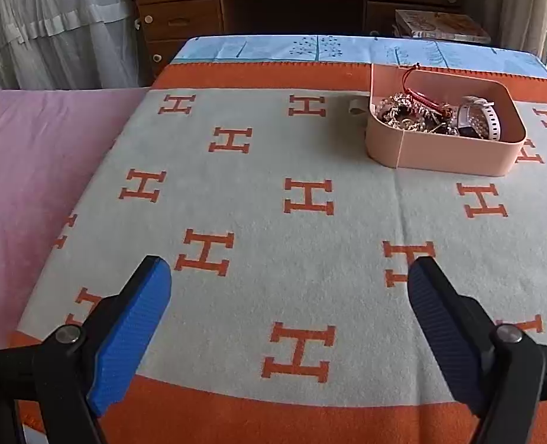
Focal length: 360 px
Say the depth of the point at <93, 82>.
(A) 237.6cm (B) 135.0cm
B
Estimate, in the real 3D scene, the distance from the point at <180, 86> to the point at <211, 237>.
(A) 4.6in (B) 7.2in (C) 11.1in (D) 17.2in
C
